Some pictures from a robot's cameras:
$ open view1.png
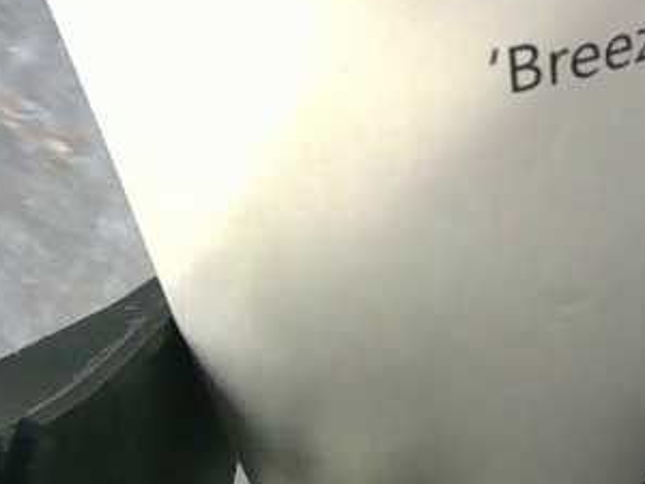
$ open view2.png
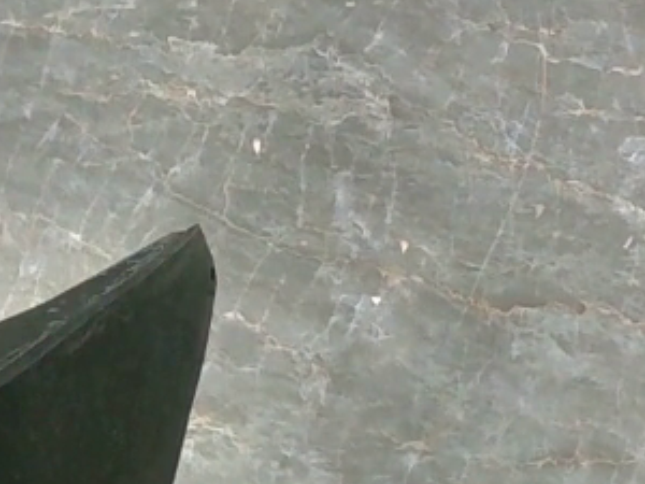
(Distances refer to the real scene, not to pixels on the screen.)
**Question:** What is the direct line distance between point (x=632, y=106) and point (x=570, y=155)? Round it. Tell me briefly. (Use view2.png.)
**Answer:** That's roughly 4 cm.

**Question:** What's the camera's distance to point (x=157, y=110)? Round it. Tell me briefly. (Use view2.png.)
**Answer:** Maybe 39 cm.

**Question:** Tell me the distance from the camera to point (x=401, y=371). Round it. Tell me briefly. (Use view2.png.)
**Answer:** The depth is 37 cm.

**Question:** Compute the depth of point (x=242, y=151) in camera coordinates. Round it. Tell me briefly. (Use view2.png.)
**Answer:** Estimated at 39 cm.

